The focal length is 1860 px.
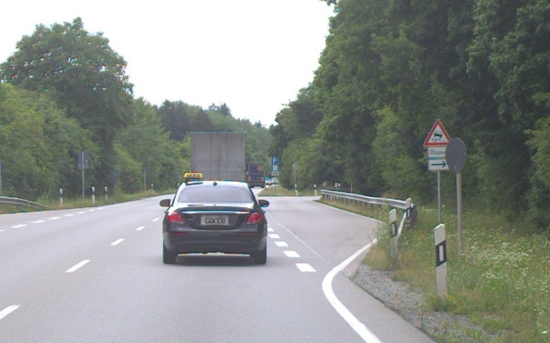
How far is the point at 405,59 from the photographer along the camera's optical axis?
73853 millimetres

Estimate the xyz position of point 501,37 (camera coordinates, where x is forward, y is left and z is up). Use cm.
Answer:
(4899, -594, 349)

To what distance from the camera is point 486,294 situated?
882 inches

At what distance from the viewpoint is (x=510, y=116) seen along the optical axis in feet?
190

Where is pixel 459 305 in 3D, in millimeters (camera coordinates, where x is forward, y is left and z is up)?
(21617, -2135, -1551)

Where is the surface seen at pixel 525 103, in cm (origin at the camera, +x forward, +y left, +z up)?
(5005, -670, 181)

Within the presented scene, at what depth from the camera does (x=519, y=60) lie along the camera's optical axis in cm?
4659

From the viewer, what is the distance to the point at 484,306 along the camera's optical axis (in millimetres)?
21580

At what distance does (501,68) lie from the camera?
49.7m

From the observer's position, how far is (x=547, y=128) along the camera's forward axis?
2036 inches

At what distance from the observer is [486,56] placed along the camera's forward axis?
176 ft

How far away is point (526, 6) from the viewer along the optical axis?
48021 millimetres
